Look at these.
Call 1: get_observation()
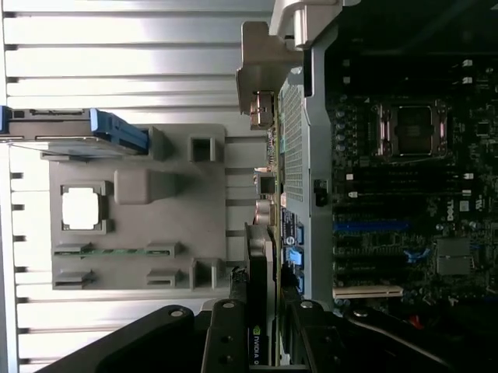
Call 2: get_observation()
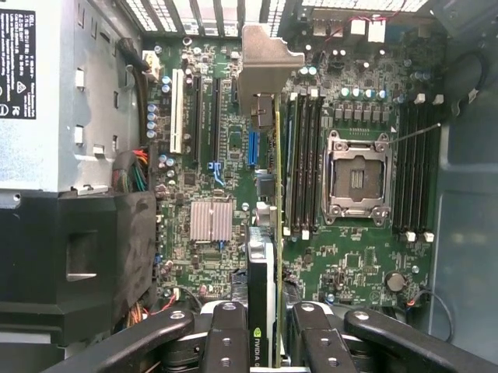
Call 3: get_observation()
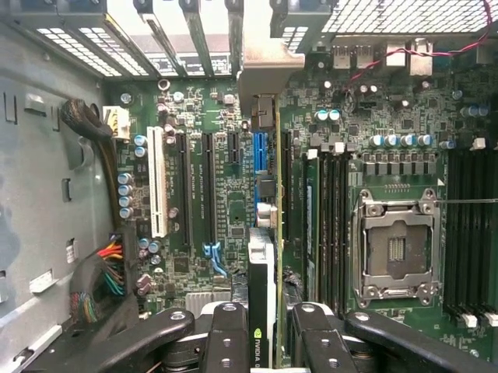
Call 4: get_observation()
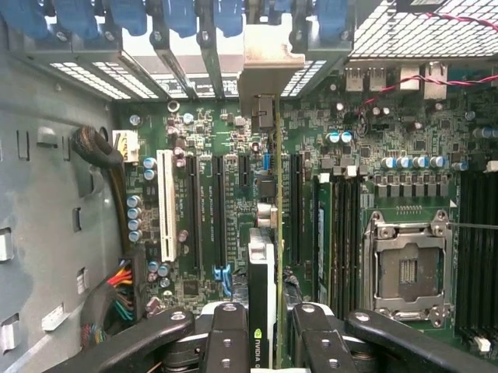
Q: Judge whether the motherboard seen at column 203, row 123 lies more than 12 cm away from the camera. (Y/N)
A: Y
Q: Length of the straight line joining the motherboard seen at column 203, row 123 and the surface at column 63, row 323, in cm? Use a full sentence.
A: The real-world distance between the motherboard seen at column 203, row 123 and the surface at column 63, row 323 is approximately 16.1 cm.
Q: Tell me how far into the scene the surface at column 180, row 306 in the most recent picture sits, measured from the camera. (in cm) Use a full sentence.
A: The distance between the lens and the surface at column 180, row 306 in the most recent picture is 25.3 cm.
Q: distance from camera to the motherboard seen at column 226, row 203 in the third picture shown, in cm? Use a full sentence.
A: The scene depth at the motherboard seen at column 226, row 203 in the third picture shown is 25.3 cm.
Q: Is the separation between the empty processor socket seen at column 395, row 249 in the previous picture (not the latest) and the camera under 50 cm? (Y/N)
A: Y
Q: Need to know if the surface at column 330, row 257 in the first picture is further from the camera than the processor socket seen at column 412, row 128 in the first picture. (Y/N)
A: N
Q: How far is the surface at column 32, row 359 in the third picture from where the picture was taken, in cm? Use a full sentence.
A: The distance from the camera to the surface at column 32, row 359 in the third picture is 14.9 cm.
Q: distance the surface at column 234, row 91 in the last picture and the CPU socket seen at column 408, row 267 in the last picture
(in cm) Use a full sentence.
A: The actual distance between the surface at column 234, row 91 in the last picture and the CPU socket seen at column 408, row 267 in the last picture is close to 20.5 cm.
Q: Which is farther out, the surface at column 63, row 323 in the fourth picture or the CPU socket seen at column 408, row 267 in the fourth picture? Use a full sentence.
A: Of the surface at column 63, row 323 in the fourth picture and the CPU socket seen at column 408, row 267 in the fourth picture, the one with the larger depth is the CPU socket seen at column 408, row 267 in the fourth picture.
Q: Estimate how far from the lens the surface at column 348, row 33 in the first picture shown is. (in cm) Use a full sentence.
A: Looking through the camera, the surface at column 348, row 33 in the first picture shown is about 31.3 cm away.
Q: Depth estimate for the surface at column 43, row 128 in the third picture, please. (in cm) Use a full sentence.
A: The surface at column 43, row 128 in the third picture has a depth from the camera of 16.7 cm.
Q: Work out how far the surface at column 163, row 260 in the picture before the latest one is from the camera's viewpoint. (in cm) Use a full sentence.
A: Seen from the camera, the surface at column 163, row 260 in the picture before the latest one lies at a depth of 25.4 cm.
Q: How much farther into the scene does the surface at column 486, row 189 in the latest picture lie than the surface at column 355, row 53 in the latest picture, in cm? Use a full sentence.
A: The surface at column 486, row 189 in the latest picture is more remote from the camera than the surface at column 355, row 53 in the latest picture by 5.0 cm.
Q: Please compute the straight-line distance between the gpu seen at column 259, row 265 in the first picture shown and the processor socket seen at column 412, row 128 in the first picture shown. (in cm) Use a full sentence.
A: distance from the gpu seen at column 259, row 265 in the first picture shown to the processor socket seen at column 412, row 128 in the first picture shown is roughly 32.7 cm
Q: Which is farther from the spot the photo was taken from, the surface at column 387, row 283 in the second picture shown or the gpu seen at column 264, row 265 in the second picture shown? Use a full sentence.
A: Of the surface at column 387, row 283 in the second picture shown and the gpu seen at column 264, row 265 in the second picture shown, the one sitting further away is the surface at column 387, row 283 in the second picture shown.
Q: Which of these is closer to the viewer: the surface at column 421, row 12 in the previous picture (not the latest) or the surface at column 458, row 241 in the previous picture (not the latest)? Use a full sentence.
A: Of the two, the surface at column 421, row 12 in the previous picture (not the latest) and the surface at column 458, row 241 in the previous picture (not the latest), the one nearest the camera is the surface at column 421, row 12 in the previous picture (not the latest).
